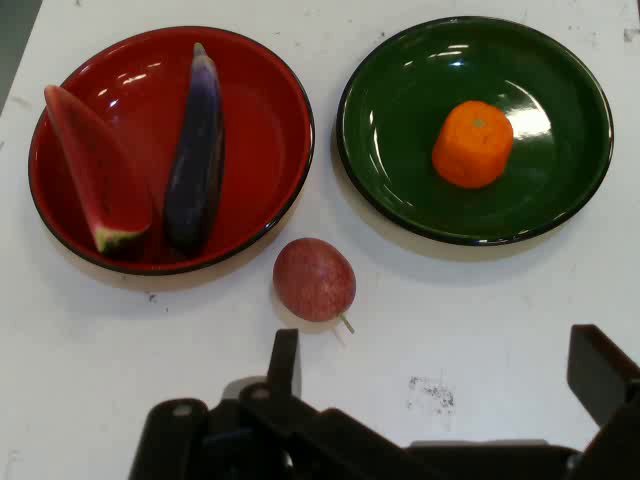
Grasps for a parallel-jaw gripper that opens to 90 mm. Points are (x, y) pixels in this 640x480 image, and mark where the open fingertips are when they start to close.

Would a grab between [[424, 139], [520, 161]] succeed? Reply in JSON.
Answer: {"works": true}

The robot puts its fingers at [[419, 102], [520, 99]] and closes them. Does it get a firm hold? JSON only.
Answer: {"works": false, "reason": "misses"}

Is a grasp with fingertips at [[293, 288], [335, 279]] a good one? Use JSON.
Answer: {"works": false, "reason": "too_narrow"}

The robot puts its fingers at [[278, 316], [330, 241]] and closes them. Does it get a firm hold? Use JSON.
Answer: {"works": true}

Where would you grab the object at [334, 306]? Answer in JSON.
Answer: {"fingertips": [[262, 297], [366, 271]]}

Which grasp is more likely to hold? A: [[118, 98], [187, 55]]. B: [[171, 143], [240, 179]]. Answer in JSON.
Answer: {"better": "B", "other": "too_narrow"}

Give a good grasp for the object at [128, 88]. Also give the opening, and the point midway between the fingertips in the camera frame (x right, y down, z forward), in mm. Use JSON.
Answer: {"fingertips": [[169, 161], [240, 126]], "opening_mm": 71, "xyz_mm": [-104, -86, 546]}

